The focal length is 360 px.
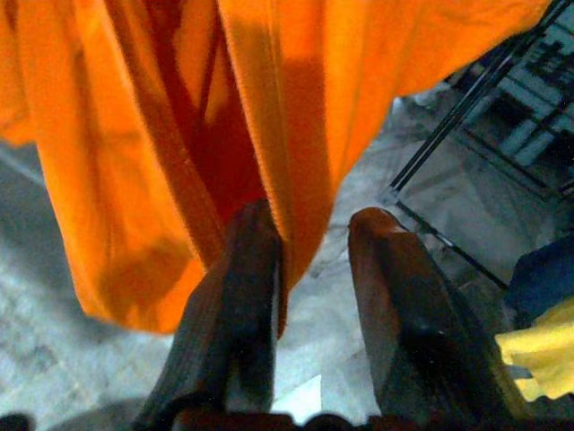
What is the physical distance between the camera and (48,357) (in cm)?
69.6

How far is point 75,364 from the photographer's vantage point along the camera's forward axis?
701 millimetres

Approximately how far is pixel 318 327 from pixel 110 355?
46.1 centimetres

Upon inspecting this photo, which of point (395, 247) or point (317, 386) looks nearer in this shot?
point (395, 247)

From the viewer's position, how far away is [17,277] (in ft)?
2.493

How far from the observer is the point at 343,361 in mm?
852

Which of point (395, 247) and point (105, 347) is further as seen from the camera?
point (105, 347)

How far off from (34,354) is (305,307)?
22.53 inches

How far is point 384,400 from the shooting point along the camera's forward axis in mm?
68

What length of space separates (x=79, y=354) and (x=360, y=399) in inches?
23.72

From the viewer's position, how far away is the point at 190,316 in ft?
0.203

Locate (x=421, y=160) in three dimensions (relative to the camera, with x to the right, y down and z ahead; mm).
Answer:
(409, -155, 1096)

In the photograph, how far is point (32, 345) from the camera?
0.700m

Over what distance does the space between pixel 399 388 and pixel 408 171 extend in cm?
112.8

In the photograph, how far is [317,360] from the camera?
0.836 meters

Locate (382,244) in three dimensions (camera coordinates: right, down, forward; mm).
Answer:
(19, 7, 73)

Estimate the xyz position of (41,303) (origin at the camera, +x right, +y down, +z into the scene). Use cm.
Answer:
(-50.7, 19.2, 74.5)

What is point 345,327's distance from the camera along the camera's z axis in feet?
2.960

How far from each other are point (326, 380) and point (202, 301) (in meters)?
0.847

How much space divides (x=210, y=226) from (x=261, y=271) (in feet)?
0.110

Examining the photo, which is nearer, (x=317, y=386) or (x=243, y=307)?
(x=243, y=307)
